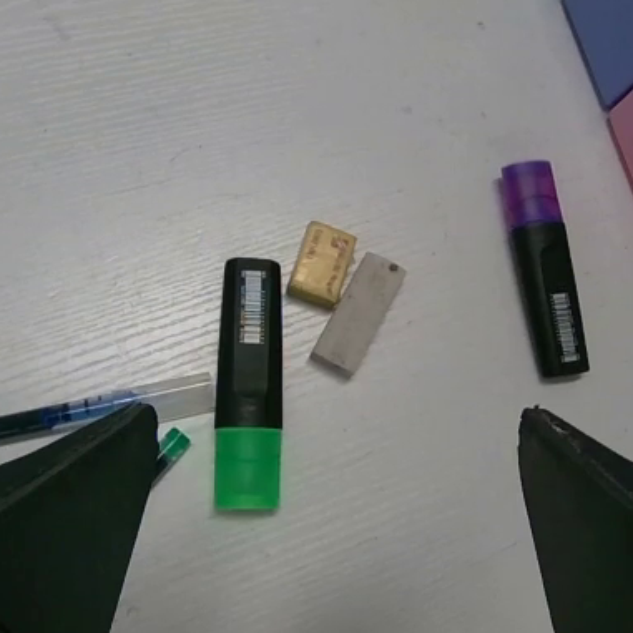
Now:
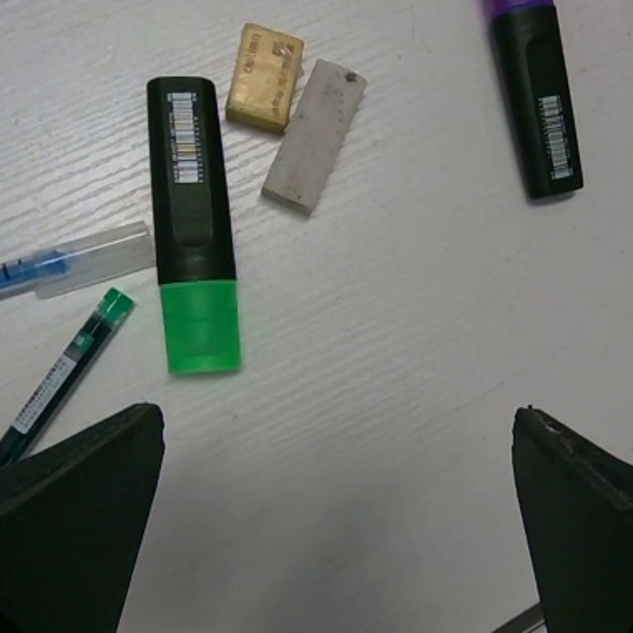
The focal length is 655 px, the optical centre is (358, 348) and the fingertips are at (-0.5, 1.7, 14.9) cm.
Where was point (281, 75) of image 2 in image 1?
[336, 262]
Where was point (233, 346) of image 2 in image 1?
[273, 488]
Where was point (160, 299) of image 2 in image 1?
[214, 441]
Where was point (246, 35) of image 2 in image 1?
[310, 230]
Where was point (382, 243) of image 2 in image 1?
[411, 407]
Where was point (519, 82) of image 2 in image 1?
[533, 280]
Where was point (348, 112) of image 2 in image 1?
[389, 295]
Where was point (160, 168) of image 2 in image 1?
[228, 329]
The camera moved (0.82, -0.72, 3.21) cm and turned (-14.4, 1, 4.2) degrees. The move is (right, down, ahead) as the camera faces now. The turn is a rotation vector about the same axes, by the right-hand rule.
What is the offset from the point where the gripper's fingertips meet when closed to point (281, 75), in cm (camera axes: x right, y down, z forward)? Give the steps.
Same point in image 1: (336, 262)
Lens distortion: small
Corrected for the turn = (336, 262) rotated by (14.4, -1, -4.2) degrees = (310, 87)
Shift in x = 310 - 281 = 29 px
Pixels from centre = 310 - 358 = -48 px
Depth = (focal length * move right - pixels from centre * move ahead) / shift = (655 * 0.82 - (-48) * 3.21) / 29 = (537.1 - (-154.08)) / 29 = 691.18 / 29 = 23.8 cm
Right of the camera = (x - centre x) * depth / focal length = (281 - 358) * 23.8 / 655 = -2.8 cm
Down from the camera = (y - centre y) * depth / focal length = (75 - 348) * 23.8 / 655 = -9.9 cm
Offset = (right, down, depth) - fingertips = (-2.8, -9.9, 23.8) - (-0.5, 1.7, 14.9) = (-2.3, -11.6, 8.9) cm
Between the fingers? no
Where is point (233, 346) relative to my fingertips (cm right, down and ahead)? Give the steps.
Same point in image 1: (273, 488)
Lens distortion: small
Corrected for the turn = (273, 488) rotated by (14.4, -1, -4.2) degrees = (268, 328)
Shift in x = 268 - 233 = 35 px
Pixels from centre = 268 - 358 = -90 px
Depth = (focal length * move right - pixels from centre * move ahead) / shift = (655 * 0.82 - (-90) * 3.21) / 35 = (537.1 - (-288.9)) / 35 = 826 / 35 = 23.6 cm
Right of the camera = (x - centre x) * depth / focal length = (233 - 358) * 23.6 / 655 = -4.5 cm
Down from the camera = (y - centre y) * depth / focal length = (346 - 348) * 23.6 / 655 = -0.1 cm
Offset = (right, down, depth) - fingertips = (-4.5, -0.1, 23.6) - (-0.5, 1.7, 14.9) = (-4.0, -1.8, 8.7) cm
Between the fingers? no
